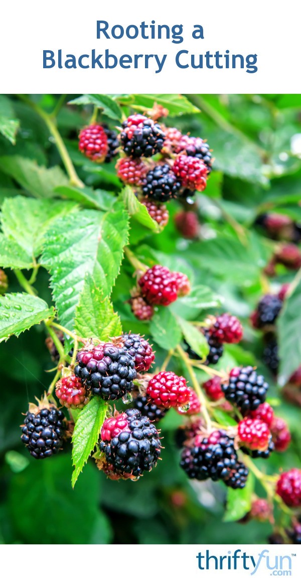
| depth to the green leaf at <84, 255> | 32.4 centimeters |
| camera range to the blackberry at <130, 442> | 26.4 centimeters |
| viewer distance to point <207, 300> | 36.8 centimeters |
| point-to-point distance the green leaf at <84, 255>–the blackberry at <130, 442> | 9.2 centimeters |
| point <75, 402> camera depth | 27.8 centimeters |
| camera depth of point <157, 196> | 32.4 centimeters |
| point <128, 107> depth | 36.2 centimeters |
